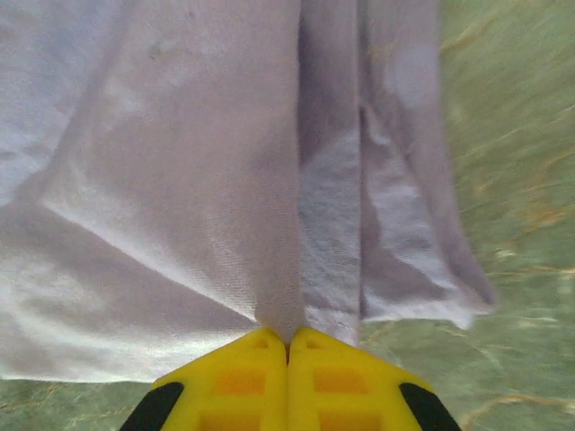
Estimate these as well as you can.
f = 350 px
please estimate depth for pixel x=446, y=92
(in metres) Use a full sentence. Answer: The distance from the camera to pixel x=446, y=92 is 0.124 m.
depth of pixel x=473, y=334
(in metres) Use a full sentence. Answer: The camera sees pixel x=473, y=334 at a depth of 0.152 m.
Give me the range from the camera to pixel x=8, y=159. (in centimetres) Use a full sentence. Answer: In camera coordinates, pixel x=8, y=159 has a depth of 16.3 cm.
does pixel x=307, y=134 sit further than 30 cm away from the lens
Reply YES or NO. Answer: NO
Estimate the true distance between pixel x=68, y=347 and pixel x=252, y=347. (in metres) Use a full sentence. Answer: The direct distance between pixel x=68, y=347 and pixel x=252, y=347 works out to 0.148 m.
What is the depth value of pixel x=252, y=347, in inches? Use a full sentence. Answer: Relative to the camera, pixel x=252, y=347 sits at a depth of 3.1 in.
